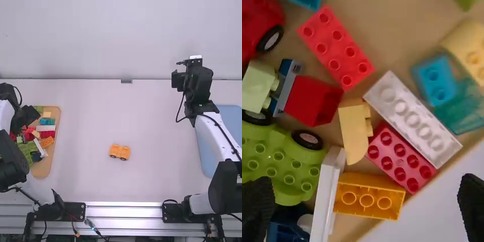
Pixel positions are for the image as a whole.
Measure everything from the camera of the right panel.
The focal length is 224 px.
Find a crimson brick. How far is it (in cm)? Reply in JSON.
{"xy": [399, 158], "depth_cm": 19.7}
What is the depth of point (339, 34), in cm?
18.4
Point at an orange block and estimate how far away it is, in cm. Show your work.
Position in the image: (370, 197)
Endpoints: (367, 217), (373, 175)
Span in the image = √((373 - 367)² + (217 - 175)²) = 42 px
True span ≈ 3.8 cm
Depth = focal length × true span / span in the image = 224 × 3.8 / 42 = 20.3 cm
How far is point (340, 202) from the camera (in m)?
0.202
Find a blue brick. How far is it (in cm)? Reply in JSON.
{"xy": [433, 79], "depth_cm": 17.4}
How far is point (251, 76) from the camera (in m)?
0.164
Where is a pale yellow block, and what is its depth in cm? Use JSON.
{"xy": [476, 50], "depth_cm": 18.2}
